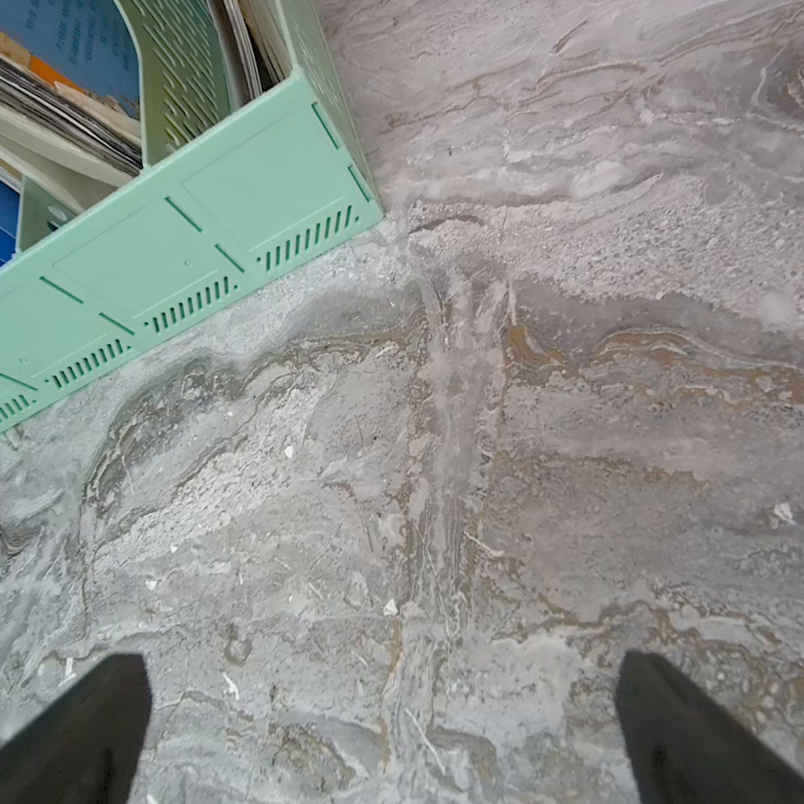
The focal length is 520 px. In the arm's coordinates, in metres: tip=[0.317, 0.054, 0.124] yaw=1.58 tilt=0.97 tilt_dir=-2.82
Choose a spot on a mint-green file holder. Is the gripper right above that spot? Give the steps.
Mint-green file holder: at (254, 194)
Spot straight below the gripper: (517, 665)
Error right in the picture ≈ -0.096 m
Error up in the picture ≈ 0.192 m
Picture right, in the arm's axes = (cos(yaw), sin(yaw)) = (cos(1.58), sin(1.58)) = (-0.009, 1.000)
Picture up, in the arm's axes = (-sin(yaw), cos(yaw)) = (-1.000, -0.009)
Move = error right * picture right + error up * picture up = -0.096 * (-0.009, 1.000) + 0.192 * (-1.000, -0.009) = (-0.191, -0.098) m
New position = tip + move = (0.317, 0.054) + (-0.191, -0.098) = (0.126, -0.044) m
Distance to move = sqrt((-0.191)^2 + (-0.098)^2) = 0.215 m
Lined up (within 0.02 m)? 0.215 >= 0.02, so no
